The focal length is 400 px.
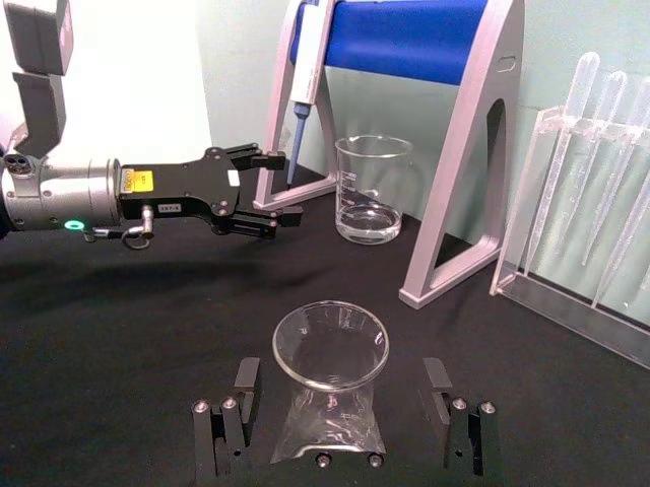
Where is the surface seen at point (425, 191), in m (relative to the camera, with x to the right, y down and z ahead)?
(0.140, -0.072, 0.546)

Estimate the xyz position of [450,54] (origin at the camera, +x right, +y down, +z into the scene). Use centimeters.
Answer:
(11.1, -16.5, 34.5)

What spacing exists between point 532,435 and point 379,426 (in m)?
0.11

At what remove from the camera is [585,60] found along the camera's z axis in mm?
303

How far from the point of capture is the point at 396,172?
462mm

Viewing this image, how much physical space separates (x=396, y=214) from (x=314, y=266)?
127 millimetres

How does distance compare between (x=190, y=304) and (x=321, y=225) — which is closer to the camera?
(x=190, y=304)

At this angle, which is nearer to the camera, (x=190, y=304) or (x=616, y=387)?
(x=616, y=387)

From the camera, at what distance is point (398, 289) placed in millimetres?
423

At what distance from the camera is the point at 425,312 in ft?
1.28

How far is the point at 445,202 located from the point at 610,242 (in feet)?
0.56

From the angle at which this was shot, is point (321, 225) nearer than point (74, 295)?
No

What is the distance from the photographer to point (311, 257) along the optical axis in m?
0.48

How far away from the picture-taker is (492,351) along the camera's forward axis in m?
0.34

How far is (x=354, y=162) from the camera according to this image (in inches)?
17.89

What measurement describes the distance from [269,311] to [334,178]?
1.076 feet

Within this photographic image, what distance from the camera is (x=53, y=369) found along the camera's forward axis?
1.071 feet
